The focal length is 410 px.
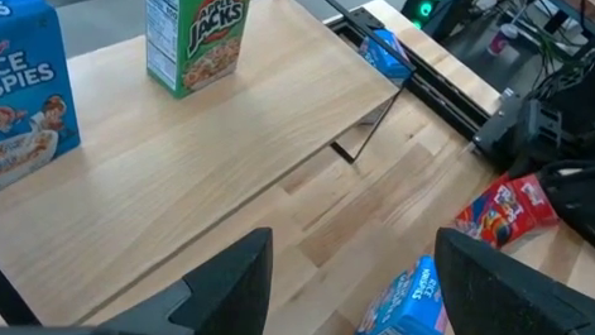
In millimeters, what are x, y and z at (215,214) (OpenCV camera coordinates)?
(-62, 36, 318)

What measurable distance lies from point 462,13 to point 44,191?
2299mm

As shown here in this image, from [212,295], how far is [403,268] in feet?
1.561

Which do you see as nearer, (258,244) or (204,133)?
(258,244)

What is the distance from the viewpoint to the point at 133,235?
0.953ft

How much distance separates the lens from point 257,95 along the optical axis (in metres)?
0.402

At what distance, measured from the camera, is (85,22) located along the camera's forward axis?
1.798m

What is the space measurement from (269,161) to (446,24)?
6.423 feet

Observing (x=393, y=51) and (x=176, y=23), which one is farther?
(x=393, y=51)

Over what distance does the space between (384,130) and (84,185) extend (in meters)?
0.457

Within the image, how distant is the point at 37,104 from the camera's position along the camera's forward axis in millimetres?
260

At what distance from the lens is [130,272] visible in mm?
276

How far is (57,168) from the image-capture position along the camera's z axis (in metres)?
0.304

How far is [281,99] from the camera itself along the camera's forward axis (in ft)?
1.339

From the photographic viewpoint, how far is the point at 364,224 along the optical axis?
1.741 ft

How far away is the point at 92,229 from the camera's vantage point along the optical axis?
28.5 centimetres

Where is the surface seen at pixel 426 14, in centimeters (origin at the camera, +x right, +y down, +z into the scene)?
(65.8, -77.9, 206.1)

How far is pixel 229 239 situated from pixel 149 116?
0.579ft

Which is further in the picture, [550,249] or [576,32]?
[576,32]

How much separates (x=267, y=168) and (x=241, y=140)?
0.035m

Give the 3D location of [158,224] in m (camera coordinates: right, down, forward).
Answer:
(-0.100, 0.041, 0.301)

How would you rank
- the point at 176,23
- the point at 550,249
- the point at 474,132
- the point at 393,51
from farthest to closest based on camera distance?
the point at 474,132
the point at 550,249
the point at 393,51
the point at 176,23

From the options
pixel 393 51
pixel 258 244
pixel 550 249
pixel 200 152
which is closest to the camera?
pixel 258 244
